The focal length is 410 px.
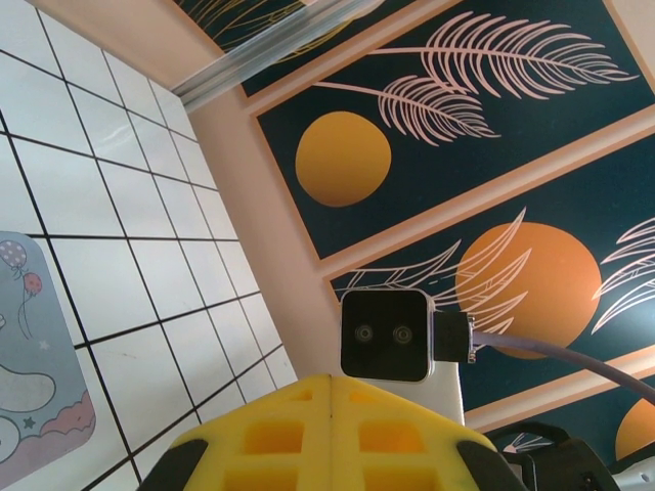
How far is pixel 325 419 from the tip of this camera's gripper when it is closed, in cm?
2.4

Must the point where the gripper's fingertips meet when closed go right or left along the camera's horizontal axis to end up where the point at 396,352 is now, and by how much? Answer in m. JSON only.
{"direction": "right", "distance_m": 0.030}

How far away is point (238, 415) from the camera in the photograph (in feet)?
0.23

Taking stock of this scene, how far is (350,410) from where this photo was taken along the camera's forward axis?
2.89 inches

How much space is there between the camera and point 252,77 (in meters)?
0.79

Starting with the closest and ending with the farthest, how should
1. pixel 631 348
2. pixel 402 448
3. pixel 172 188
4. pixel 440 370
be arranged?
pixel 402 448 → pixel 440 370 → pixel 172 188 → pixel 631 348

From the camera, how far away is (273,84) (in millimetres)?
779

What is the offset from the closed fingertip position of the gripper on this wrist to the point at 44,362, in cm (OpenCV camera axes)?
(-15.5, 2.9, 12.5)

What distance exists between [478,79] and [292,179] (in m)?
0.37

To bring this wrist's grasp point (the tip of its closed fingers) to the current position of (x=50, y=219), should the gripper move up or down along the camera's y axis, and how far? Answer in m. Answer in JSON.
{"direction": "up", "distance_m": 0.060}

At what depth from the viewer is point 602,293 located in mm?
654

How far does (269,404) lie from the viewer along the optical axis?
2.99 inches

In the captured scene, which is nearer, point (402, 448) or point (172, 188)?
point (402, 448)

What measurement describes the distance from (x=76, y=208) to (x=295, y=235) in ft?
1.37

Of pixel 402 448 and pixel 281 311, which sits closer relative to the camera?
pixel 402 448

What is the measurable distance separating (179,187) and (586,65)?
681mm

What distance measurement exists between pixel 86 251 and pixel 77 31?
13.62 inches

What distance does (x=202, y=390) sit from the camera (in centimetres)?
45.3

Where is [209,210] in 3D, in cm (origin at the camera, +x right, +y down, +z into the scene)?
(-19.3, -6.3, 67.3)

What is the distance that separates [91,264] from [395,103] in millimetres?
562

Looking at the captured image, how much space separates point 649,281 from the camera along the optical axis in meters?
0.64

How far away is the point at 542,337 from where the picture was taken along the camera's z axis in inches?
26.61

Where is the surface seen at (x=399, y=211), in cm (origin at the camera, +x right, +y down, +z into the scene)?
(13.3, -6.6, 72.6)

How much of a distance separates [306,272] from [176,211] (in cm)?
27.7

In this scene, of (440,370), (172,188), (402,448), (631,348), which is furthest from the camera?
(631,348)

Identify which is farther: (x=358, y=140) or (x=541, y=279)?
(x=358, y=140)

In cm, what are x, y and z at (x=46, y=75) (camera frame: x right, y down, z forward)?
(-30.4, -18.8, 43.6)
